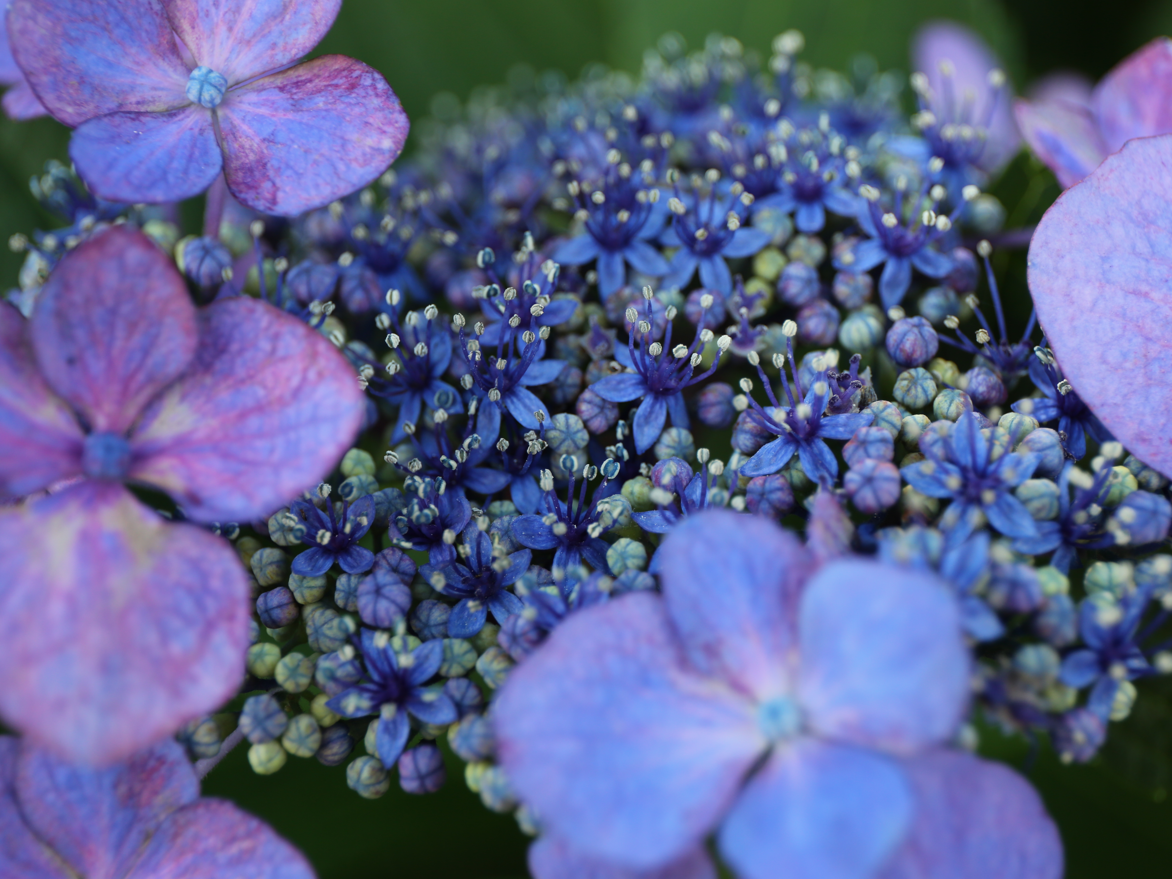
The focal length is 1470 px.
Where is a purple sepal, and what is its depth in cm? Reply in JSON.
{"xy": [624, 736], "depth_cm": 10.3}
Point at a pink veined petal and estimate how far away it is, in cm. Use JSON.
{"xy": [250, 415], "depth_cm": 11.1}
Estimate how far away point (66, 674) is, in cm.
10.0
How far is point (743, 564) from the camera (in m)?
0.106
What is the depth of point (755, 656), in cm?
10.7
